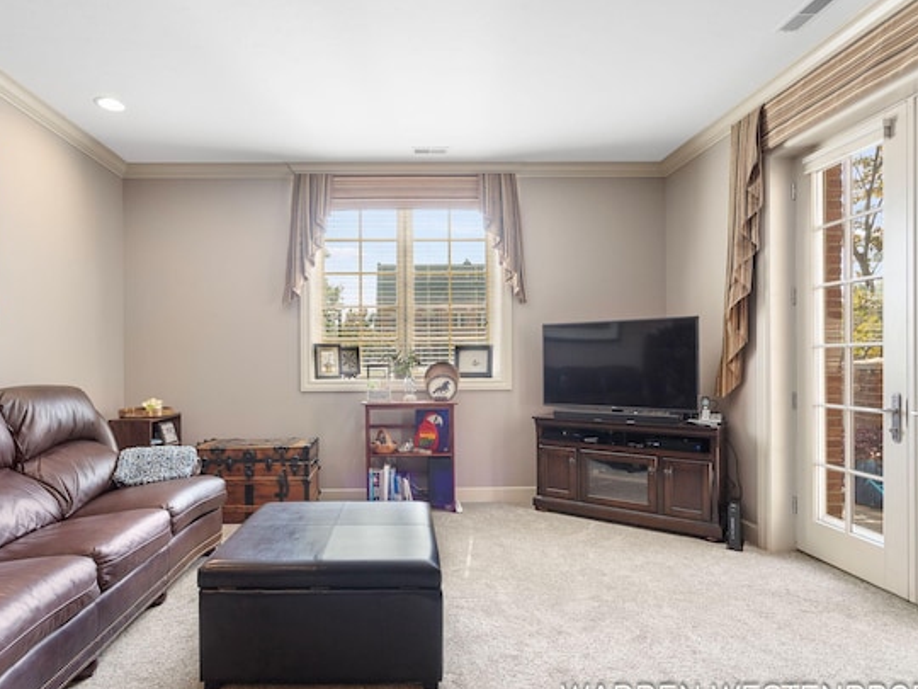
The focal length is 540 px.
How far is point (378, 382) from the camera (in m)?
4.582
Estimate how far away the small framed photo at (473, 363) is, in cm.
462.9
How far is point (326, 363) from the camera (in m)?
4.547
